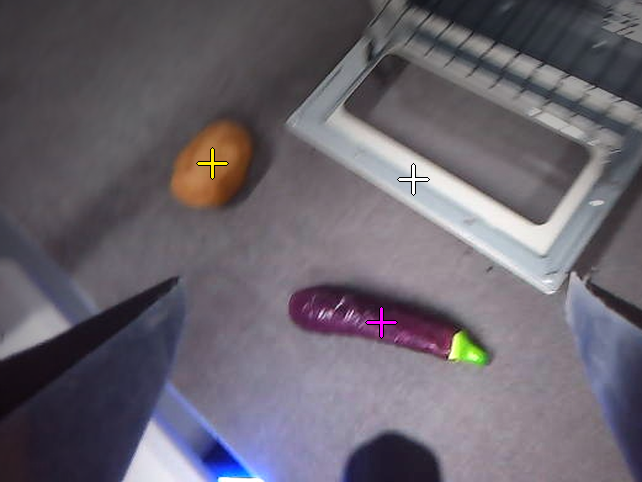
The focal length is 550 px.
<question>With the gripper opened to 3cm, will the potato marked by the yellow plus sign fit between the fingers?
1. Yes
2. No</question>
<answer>2. No</answer>
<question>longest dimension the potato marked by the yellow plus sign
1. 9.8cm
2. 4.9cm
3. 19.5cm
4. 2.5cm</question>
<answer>1. 9.8cm</answer>
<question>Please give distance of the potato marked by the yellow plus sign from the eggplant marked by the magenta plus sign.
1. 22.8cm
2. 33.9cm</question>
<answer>1. 22.8cm</answer>
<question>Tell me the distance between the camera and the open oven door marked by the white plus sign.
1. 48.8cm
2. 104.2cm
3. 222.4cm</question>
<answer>1. 48.8cm</answer>
